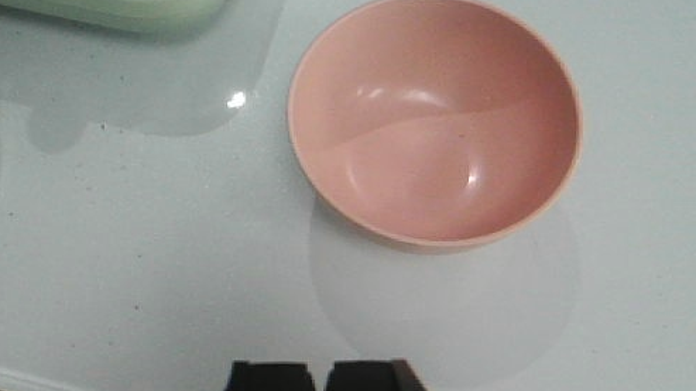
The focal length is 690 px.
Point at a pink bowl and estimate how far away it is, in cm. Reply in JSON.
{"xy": [435, 120], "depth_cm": 37.1}
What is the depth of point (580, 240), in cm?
35.7
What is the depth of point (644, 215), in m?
0.36
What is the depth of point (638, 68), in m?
0.40
